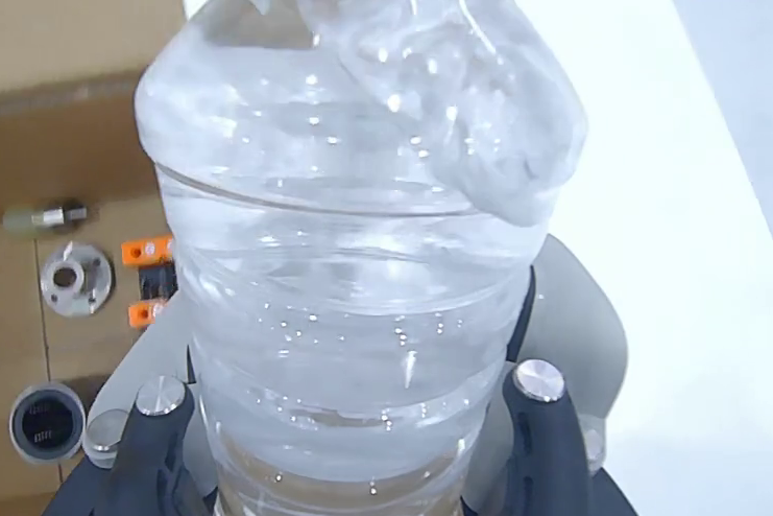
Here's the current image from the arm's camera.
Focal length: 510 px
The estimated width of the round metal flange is 2.2 inches.
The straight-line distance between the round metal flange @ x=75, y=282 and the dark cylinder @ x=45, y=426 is 4.1 inches.
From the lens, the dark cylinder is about 13.9 inches away.
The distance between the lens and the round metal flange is 15.6 inches.
